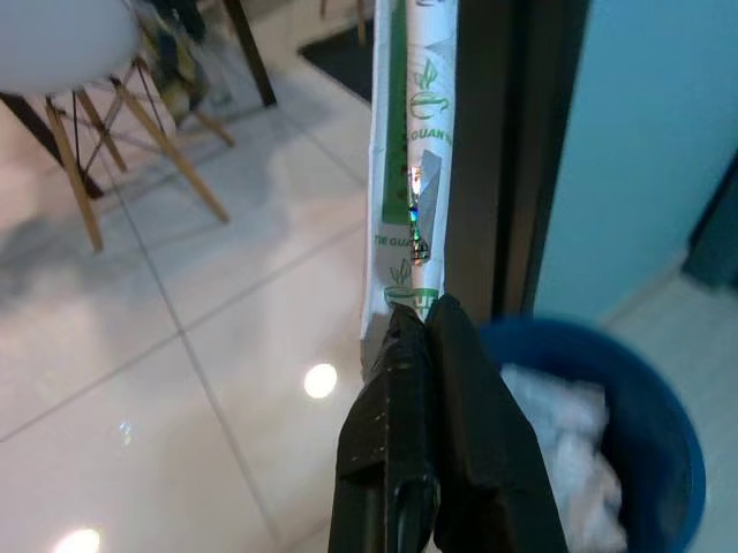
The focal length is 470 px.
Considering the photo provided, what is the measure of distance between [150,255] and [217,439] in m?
0.545

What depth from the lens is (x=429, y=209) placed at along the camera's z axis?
11.6cm

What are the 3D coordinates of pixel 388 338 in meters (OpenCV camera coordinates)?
(0.003, 0.012, 0.093)

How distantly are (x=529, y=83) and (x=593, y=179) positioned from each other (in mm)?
147

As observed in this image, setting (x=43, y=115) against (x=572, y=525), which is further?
(x=43, y=115)

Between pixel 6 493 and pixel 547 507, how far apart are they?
110.5 cm

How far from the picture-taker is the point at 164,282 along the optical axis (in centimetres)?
110.2

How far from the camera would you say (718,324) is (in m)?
0.828

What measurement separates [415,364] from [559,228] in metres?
0.461

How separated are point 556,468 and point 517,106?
0.427 metres

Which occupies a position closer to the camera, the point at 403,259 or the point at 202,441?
the point at 403,259

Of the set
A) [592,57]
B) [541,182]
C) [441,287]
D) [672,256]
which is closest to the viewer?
[441,287]

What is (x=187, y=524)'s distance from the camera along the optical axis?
0.776 meters

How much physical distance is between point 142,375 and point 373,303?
0.973m

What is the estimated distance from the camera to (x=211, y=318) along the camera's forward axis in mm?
1017

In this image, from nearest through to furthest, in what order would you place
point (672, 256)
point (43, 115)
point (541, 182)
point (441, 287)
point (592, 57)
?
point (441, 287), point (592, 57), point (541, 182), point (672, 256), point (43, 115)

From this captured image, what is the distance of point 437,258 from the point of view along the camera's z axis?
113 mm

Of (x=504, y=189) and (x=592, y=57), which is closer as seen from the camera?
(x=592, y=57)

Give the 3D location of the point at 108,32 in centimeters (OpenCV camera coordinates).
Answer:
(-50.5, -46.2, 88.7)

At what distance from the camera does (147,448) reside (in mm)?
859

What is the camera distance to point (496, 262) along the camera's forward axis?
1.816ft

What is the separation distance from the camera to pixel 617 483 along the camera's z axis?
0.569 meters

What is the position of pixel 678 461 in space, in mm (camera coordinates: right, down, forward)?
(301, 184, 464)
